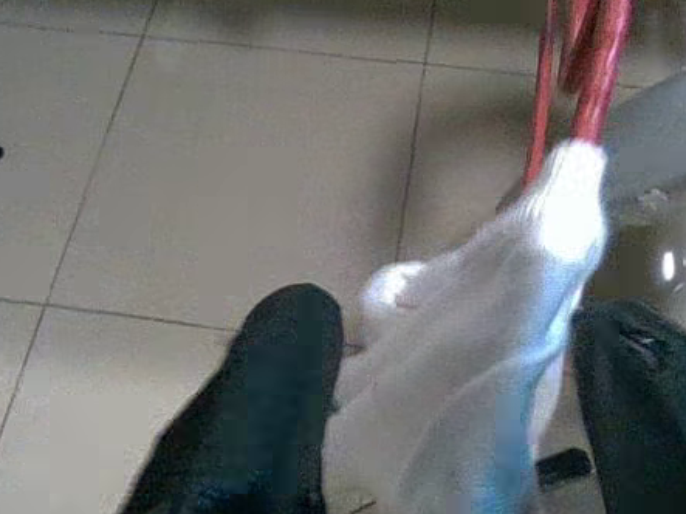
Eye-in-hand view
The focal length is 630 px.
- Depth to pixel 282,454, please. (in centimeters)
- ~6.5 centimeters
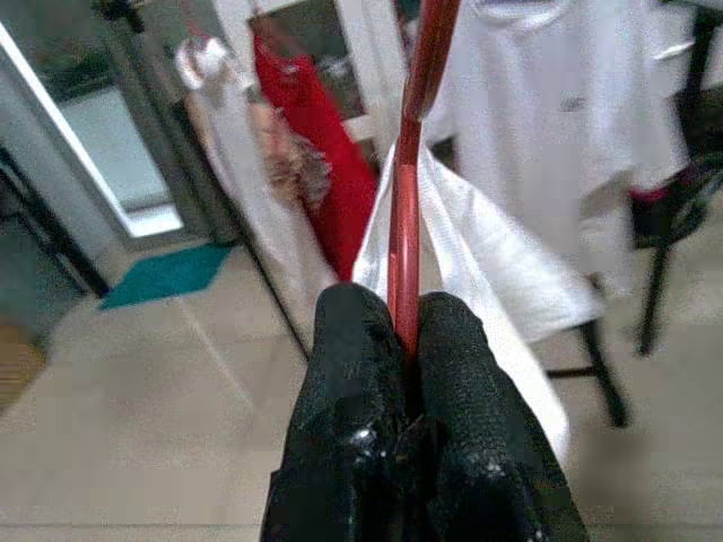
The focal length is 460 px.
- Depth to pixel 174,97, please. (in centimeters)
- ~74.3 centimeters
